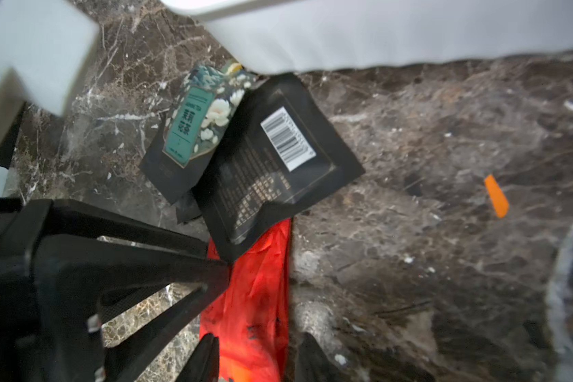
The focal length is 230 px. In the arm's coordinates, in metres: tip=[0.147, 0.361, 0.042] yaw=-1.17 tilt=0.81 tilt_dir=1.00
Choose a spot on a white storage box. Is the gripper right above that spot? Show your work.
White storage box: pixel (281, 36)
Spot straight below the gripper: (270, 331)
Error right in the picture ≈ 0.017 m
Error up in the picture ≈ 0.120 m
Picture right, in the arm's axes = (cos(yaw), sin(yaw)) = (cos(-1.17), sin(-1.17)) = (0.390, -0.921)
Picture up, in the arm's axes = (-sin(yaw), cos(yaw)) = (0.921, 0.390)
Move = error right × picture right + error up × picture up = 0.017 × (0.390, -0.921) + 0.120 × (0.921, 0.390) = (0.117, 0.031) m
Goal = tip + move = (0.147, 0.361) + (0.117, 0.031) = (0.264, 0.392) m
Distance to move = √(0.117² + 0.031²) = 0.121 m
Lined up (within 0.02 m)? 0.121 ≥ 0.02, so no
